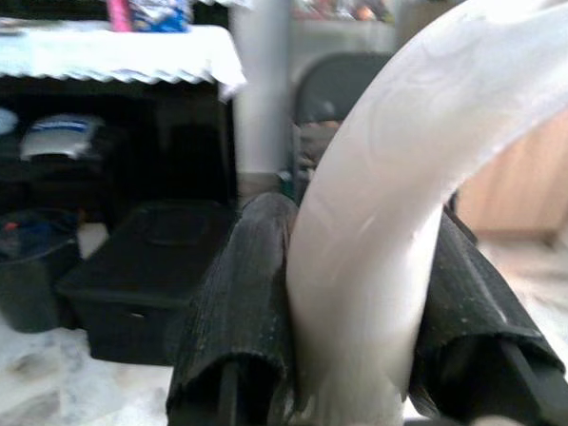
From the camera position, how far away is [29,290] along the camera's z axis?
3.058 ft

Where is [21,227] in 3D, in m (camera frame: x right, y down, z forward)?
(-0.653, 0.037, 0.967)

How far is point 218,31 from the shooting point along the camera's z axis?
1047mm

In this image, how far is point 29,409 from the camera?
84.5cm

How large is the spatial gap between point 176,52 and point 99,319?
65.6 cm

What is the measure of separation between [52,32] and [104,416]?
906 millimetres

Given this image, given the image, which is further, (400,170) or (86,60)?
(86,60)

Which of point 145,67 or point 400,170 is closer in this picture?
point 400,170

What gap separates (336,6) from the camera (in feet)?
4.074

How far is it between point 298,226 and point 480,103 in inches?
1.55

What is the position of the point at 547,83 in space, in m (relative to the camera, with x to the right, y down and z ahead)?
(0.045, -0.022, 0.065)

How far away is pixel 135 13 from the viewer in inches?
38.53

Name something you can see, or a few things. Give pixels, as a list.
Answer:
- dustpan handle [383,208]

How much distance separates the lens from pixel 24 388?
34.61 inches

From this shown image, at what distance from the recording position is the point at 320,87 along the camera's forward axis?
2.964ft

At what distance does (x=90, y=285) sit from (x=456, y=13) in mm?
925

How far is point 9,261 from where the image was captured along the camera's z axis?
0.888m
